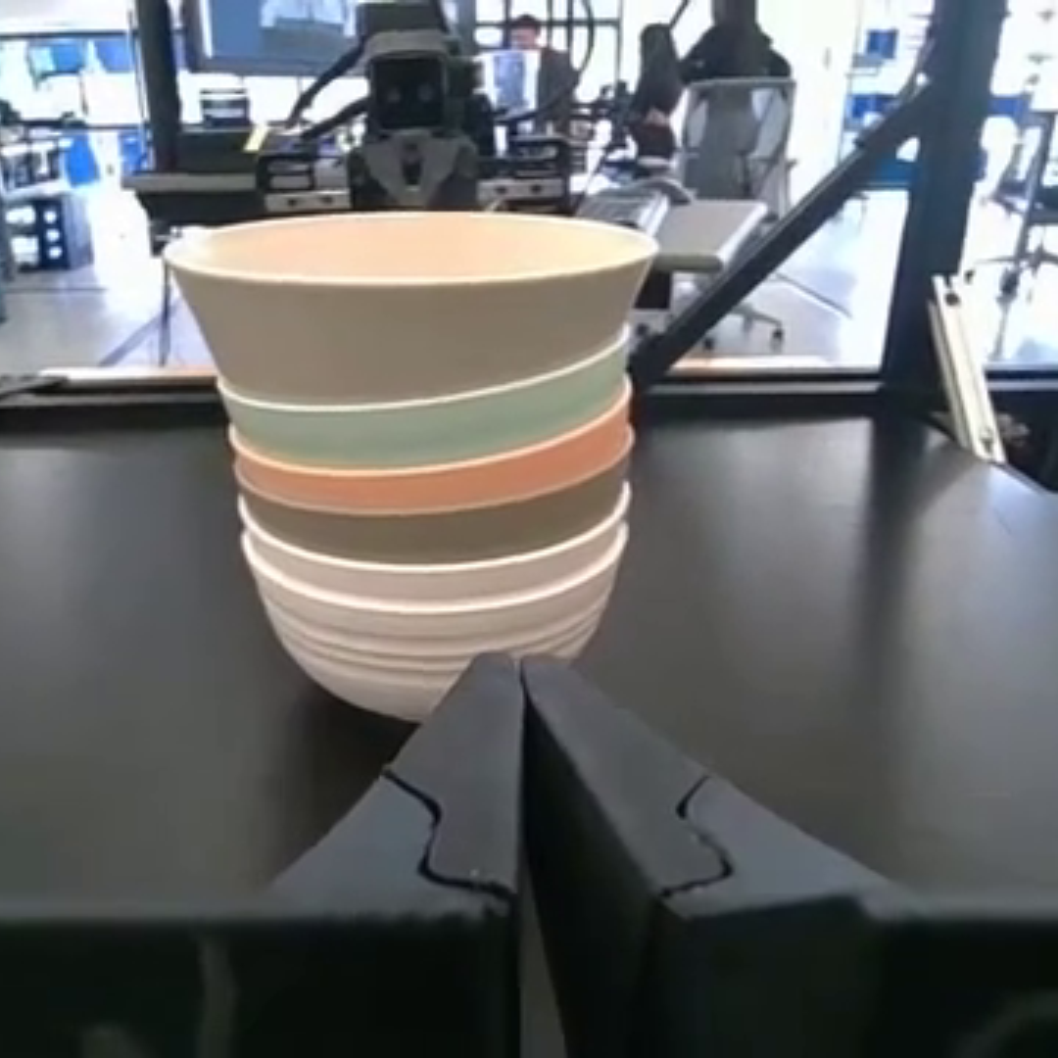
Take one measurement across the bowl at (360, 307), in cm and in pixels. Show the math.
Real span ≈ 14.0 cm
Opposite edges: (194, 315), (632, 296)
Span in pixels = √((632 - 194)² + (315 - 296)²) = 438 px
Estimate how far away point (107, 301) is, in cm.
529.7
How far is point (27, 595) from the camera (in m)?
0.502
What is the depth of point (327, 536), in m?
0.324
